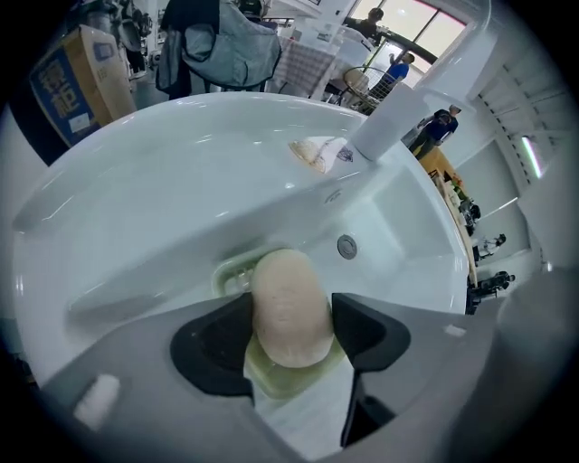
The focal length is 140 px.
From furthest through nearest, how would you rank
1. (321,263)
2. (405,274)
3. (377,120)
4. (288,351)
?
(405,274)
(321,263)
(377,120)
(288,351)

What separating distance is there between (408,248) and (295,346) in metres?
0.45

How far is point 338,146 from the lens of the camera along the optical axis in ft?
0.54

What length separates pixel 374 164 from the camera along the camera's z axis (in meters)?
0.19

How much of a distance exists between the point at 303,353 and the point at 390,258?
39.2 cm

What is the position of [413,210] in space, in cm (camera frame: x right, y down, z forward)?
(33.3, -5.1, 30.0)

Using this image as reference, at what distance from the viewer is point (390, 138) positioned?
149 mm

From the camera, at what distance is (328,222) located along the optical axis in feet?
1.05

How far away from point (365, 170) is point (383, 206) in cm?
25.3

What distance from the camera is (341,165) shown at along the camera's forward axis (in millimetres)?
151

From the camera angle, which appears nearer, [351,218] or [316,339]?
[316,339]

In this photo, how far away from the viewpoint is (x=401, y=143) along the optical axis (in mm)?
279

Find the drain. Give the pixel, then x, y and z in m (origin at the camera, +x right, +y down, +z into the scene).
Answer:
(346, 246), at (0.133, 0.043, 0.318)

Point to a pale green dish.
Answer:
(228, 271)

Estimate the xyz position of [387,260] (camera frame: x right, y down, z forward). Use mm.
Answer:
(272, 91, 338)

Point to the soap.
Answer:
[286, 289]

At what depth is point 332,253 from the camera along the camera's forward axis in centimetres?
30.0

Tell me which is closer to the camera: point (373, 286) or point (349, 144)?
point (349, 144)

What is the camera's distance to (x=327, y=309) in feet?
0.27

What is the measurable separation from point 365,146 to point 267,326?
24.3 cm
